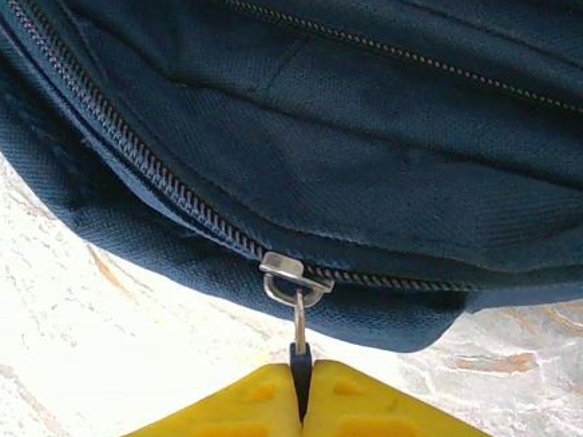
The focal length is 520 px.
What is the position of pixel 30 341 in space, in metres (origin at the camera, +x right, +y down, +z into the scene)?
(-0.097, 0.046, 0.196)

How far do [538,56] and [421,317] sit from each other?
7.0cm

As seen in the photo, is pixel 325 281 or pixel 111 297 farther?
pixel 111 297

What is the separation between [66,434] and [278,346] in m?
0.087

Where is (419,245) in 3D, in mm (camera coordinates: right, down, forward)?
(27, 6, 111)

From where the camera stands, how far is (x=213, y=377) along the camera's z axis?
0.184m

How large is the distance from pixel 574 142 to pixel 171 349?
0.143 m

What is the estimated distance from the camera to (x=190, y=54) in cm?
13.4

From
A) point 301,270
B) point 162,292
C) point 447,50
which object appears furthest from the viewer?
point 162,292

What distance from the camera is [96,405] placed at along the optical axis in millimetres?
192

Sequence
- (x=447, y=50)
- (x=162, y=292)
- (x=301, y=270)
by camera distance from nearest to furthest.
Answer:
(x=301, y=270), (x=447, y=50), (x=162, y=292)

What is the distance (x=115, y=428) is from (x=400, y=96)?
0.499 ft

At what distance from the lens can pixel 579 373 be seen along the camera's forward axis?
0.164 meters

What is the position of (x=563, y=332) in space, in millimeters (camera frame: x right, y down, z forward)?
(86, 36, 165)

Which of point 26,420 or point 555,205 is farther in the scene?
point 26,420

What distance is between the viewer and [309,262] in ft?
0.347

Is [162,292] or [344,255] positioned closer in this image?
[344,255]

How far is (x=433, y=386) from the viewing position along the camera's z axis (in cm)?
17.2

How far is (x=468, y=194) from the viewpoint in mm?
122

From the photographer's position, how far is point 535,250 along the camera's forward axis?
0.114 m

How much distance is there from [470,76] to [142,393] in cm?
15.1

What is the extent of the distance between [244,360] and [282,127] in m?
0.089

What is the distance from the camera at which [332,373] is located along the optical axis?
87mm
